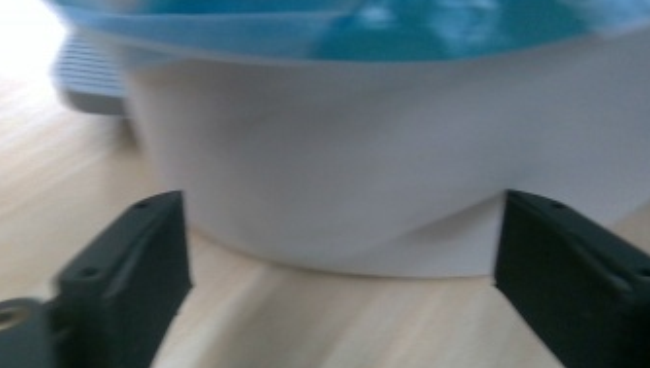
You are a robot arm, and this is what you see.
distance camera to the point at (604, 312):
7.0 cm
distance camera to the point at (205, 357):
13.0 cm
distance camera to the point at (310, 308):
14.5 cm
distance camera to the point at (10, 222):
14.3 cm
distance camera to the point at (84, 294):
6.1 cm
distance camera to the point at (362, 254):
15.0 cm
